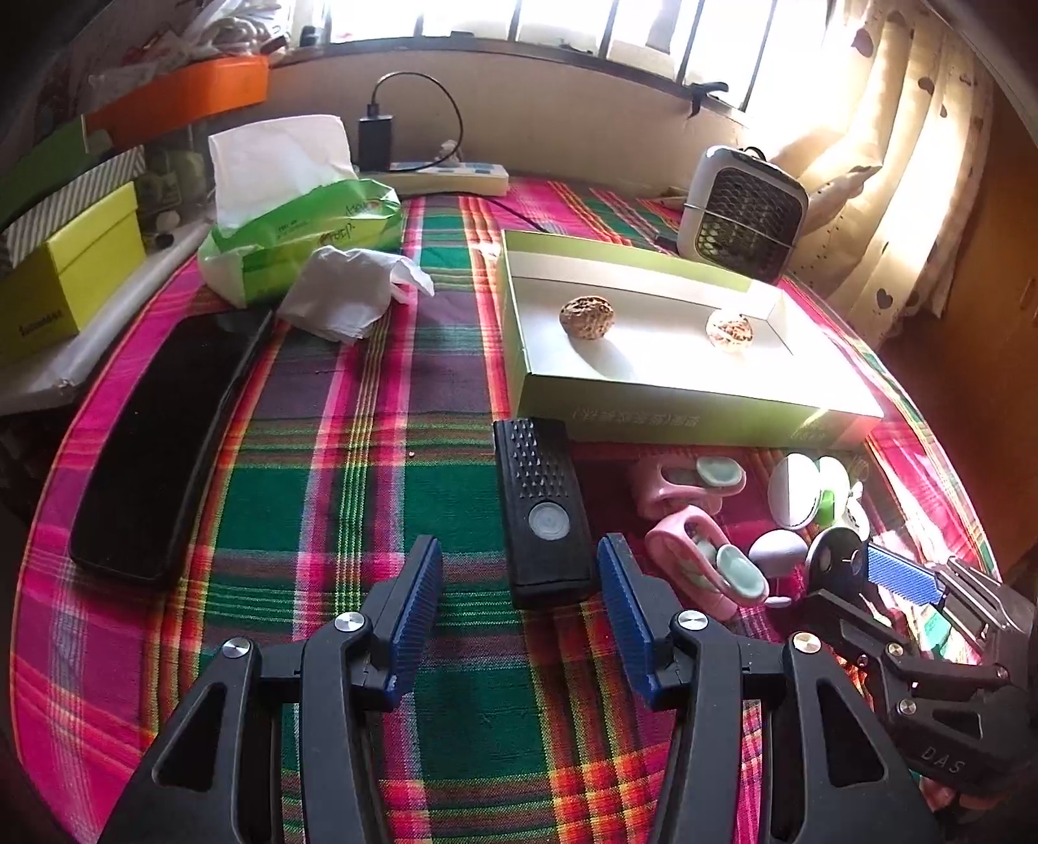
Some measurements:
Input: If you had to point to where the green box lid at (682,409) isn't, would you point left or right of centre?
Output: left
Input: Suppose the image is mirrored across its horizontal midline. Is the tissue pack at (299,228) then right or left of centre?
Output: left
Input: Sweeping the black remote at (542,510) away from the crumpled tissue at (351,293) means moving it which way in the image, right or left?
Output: right
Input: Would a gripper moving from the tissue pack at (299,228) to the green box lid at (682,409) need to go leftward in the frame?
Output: no
